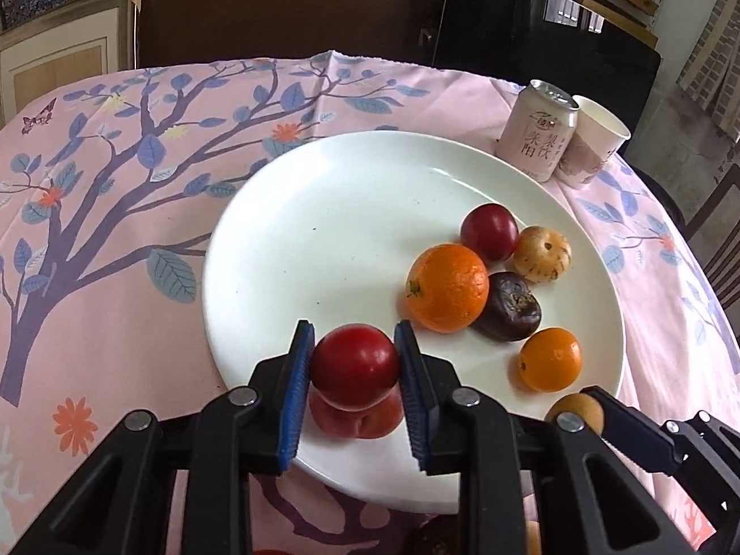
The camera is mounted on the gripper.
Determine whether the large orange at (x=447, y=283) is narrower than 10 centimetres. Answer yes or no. Yes
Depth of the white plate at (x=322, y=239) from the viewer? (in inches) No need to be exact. It's about 9 inches away.
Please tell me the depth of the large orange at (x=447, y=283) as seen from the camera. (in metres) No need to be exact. 0.16 metres or so.
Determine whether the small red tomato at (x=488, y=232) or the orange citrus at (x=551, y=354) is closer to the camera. The orange citrus, by the look of it.
